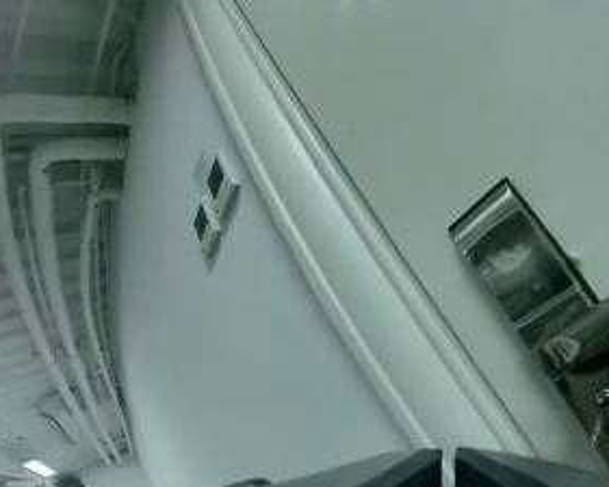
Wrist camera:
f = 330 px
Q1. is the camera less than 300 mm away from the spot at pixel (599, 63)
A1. yes

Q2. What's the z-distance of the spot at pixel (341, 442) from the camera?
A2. 429 mm

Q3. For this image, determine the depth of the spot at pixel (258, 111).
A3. 472 mm

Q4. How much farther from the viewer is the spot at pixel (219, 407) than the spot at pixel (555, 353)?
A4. 644 mm

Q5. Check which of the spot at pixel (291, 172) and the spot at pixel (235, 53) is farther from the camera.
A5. the spot at pixel (235, 53)

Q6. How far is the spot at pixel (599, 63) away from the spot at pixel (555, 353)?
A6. 212 mm

